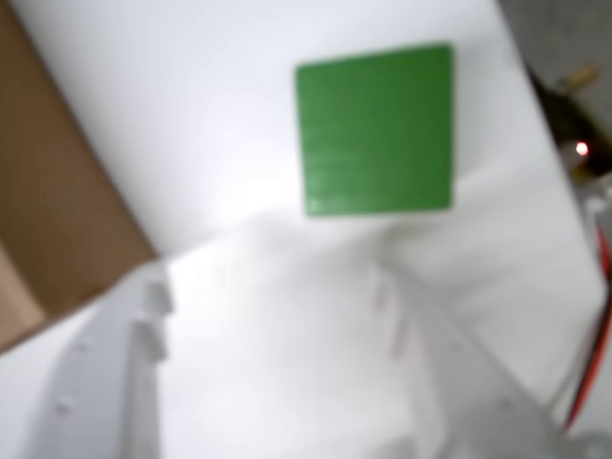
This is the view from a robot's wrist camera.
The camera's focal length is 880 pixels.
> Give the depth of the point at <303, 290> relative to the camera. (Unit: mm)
It's about 299 mm away.
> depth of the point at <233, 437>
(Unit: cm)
I'd estimate 32.7 cm.
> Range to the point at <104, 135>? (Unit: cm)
Approximately 30.3 cm.
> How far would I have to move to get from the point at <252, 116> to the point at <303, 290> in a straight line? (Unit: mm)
Approximately 62 mm.
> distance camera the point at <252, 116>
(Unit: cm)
The point at <252, 116> sits about 28.4 cm away.
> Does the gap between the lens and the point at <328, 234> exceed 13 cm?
Yes.
